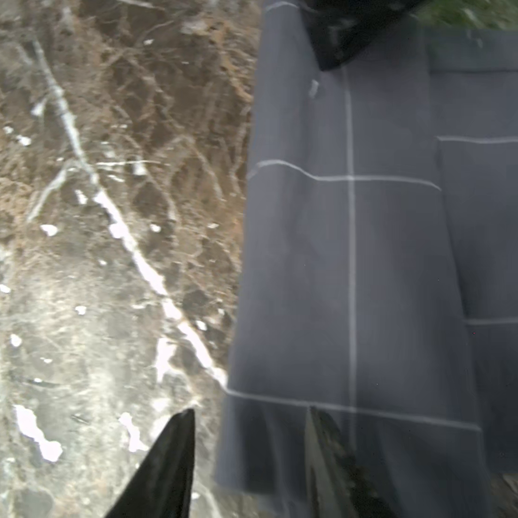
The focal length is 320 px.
(1) Is the separation between the cloth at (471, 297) and the tool tip below 0.078m? Write 1 for yes and 0 for no.
Solution: 0
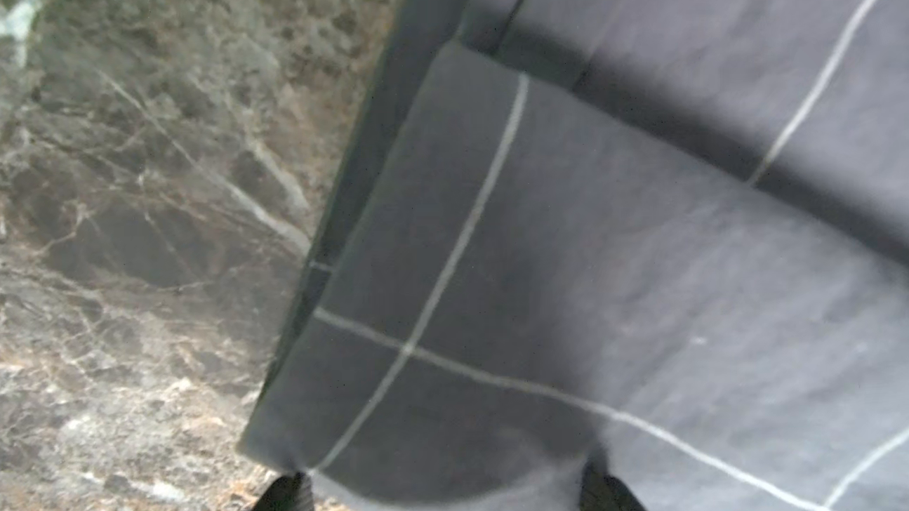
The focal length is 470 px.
(2) Is the separation between the cloth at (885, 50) and the tool tip below 0.05m? Write 1 for yes and 0 for no.
Solution: 0
